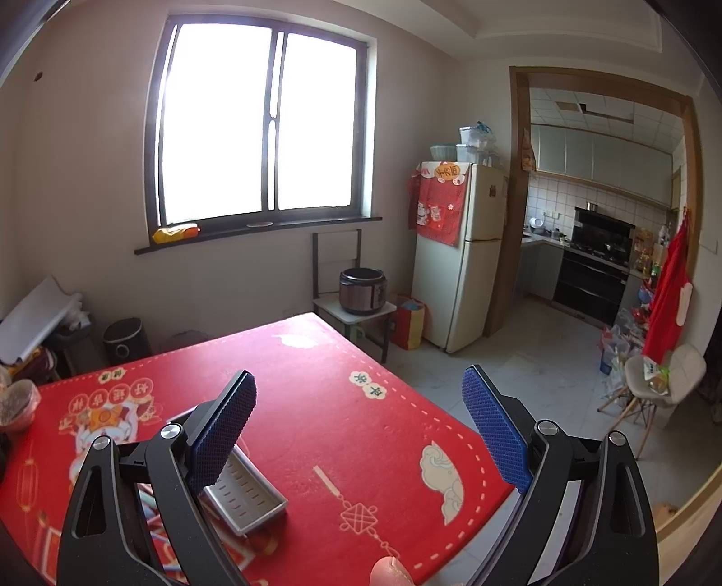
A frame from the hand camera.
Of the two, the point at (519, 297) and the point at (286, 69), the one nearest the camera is the point at (286, 69).
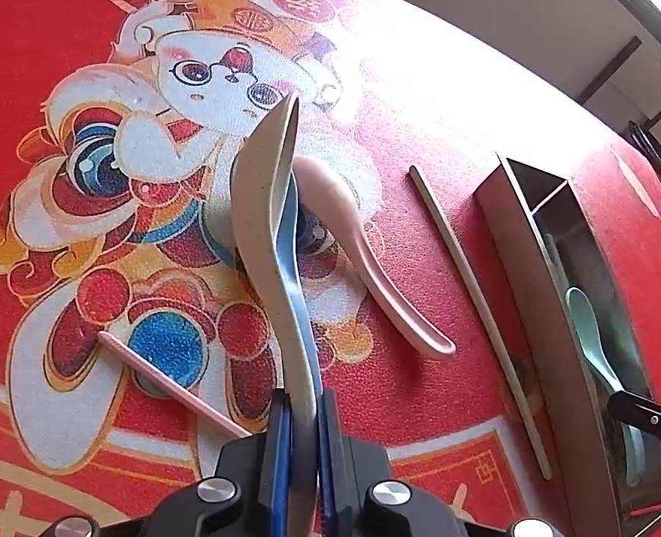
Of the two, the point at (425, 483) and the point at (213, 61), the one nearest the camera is the point at (425, 483).
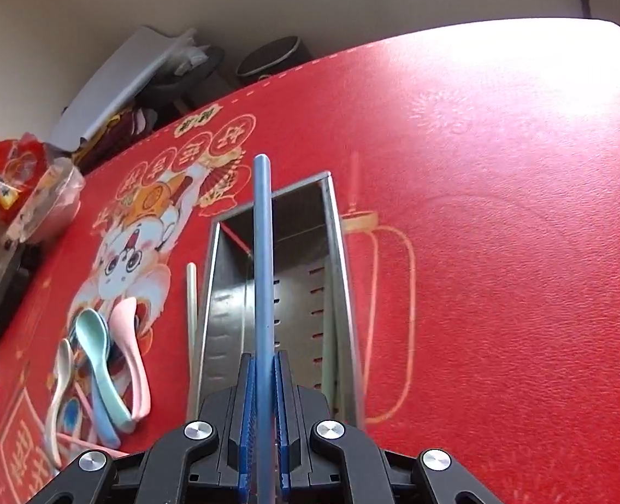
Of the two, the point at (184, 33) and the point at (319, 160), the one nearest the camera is the point at (319, 160).
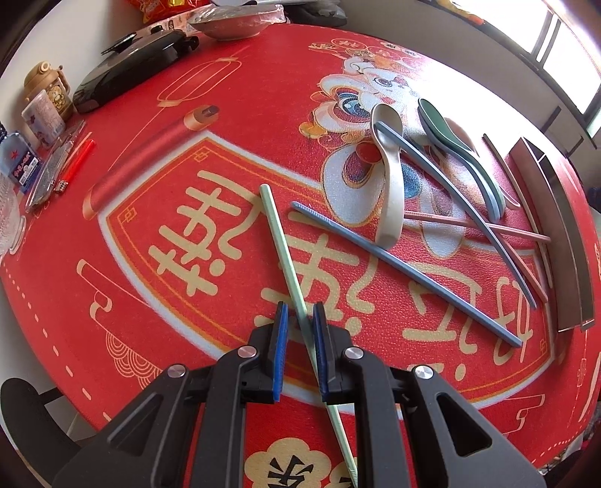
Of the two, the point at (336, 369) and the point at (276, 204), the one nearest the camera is the point at (336, 369).
